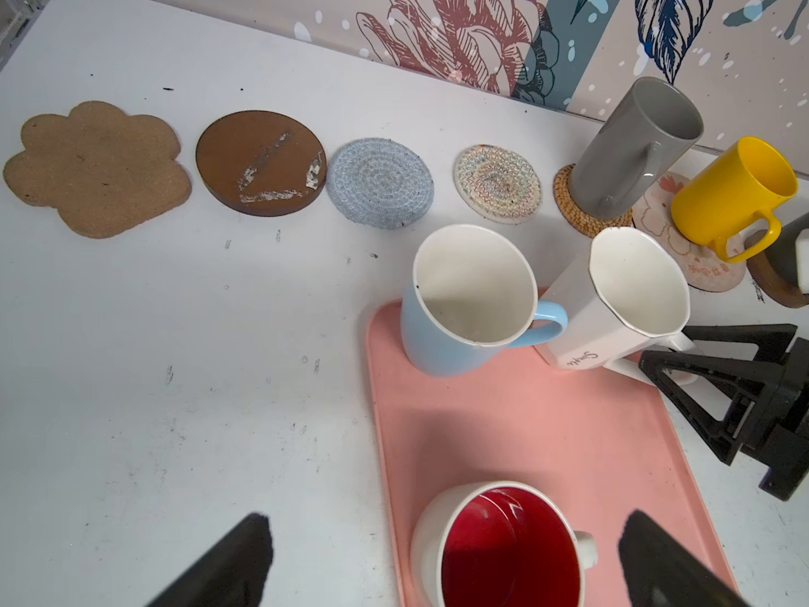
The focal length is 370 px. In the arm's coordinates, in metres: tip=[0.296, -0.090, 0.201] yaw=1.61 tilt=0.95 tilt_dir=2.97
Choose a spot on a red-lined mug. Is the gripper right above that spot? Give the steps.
Red-lined mug: at (505, 565)
Where the gripper would land: (366, 520)
Error right in the picture ≈ 0.099 m
Error up in the picture ≈ -0.028 m
Picture right, in the arm's axes = (cos(yaw), sin(yaw)) = (cos(1.61), sin(1.61)) = (-0.039, 0.999)
Picture up, in the arm's axes = (-sin(yaw), cos(yaw)) = (-0.999, -0.039)
Move = error right × picture right + error up × picture up = 0.099 × (-0.039, 0.999) + (-0.028) × (-0.999, -0.039) = (0.024, 0.100) m
Target = tip + move = (0.296, -0.090) + (0.024, 0.100) = (0.320, 0.010) m
Length of the move = √(0.024² + 0.100²) = 0.103 m
Lined up (within 0.02 m)? 0.103 ≥ 0.02, so no
